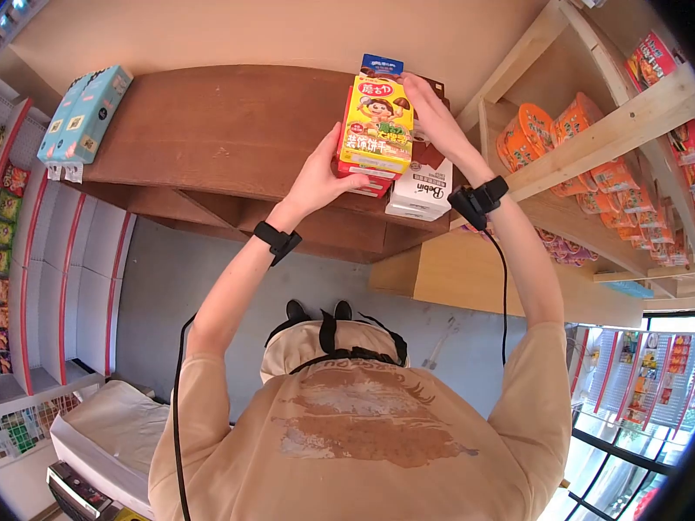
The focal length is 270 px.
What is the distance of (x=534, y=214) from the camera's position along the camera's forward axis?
1.607 ft

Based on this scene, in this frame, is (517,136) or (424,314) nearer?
(517,136)

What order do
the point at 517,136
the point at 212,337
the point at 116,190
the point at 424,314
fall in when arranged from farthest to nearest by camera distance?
the point at 424,314 → the point at 116,190 → the point at 517,136 → the point at 212,337

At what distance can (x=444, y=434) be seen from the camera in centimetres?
23.8

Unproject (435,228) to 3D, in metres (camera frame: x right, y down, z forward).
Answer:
(0.176, -0.062, 0.515)

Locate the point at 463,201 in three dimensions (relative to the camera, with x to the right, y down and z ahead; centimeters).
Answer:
(16.7, -8.3, 35.2)

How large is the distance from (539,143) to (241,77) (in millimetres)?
666

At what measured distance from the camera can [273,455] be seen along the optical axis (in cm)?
19.2

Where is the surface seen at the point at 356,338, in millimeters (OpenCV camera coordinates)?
(19, 154, 511)

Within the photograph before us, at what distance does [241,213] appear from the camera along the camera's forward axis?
93.4 cm

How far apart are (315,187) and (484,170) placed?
0.238 m

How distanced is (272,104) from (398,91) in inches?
12.38

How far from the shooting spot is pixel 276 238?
0.370 metres

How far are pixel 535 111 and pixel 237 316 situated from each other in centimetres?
64.0

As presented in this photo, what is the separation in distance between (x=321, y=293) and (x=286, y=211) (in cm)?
108.3

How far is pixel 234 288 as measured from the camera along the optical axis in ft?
1.122

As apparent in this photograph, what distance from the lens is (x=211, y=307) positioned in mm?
330

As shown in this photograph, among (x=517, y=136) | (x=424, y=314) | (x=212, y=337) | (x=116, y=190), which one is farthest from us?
(x=424, y=314)

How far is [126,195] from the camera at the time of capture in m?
0.871

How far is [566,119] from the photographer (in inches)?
11.89

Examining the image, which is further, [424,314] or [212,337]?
[424,314]

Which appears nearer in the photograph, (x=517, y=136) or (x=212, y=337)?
(x=212, y=337)

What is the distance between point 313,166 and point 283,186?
136mm
